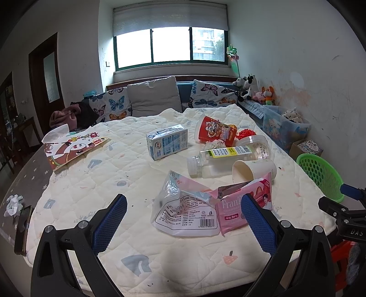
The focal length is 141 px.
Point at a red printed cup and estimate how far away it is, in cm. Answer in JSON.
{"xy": [215, 132], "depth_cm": 39.0}
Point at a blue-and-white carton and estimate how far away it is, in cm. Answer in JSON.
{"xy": [167, 143], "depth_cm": 36.1}
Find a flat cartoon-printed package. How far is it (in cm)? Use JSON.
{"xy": [70, 148], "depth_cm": 41.3}
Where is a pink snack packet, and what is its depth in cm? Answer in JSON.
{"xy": [231, 209], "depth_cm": 19.6}
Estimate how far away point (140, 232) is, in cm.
20.7
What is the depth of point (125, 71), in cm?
194.0
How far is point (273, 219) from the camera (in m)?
0.067
